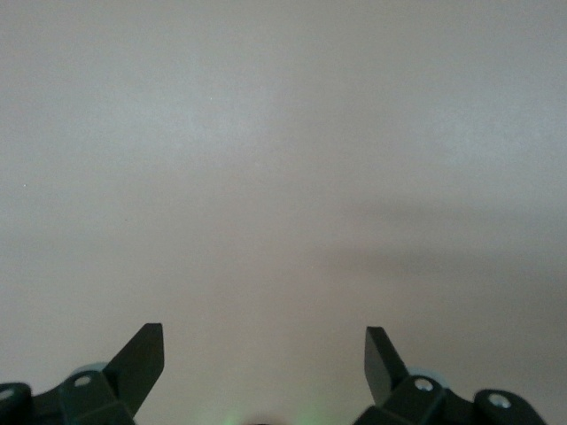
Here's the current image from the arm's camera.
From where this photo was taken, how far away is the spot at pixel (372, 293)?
63.3 cm

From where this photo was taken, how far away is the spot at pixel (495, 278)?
61.8 cm

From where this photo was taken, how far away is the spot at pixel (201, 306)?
65.4 cm

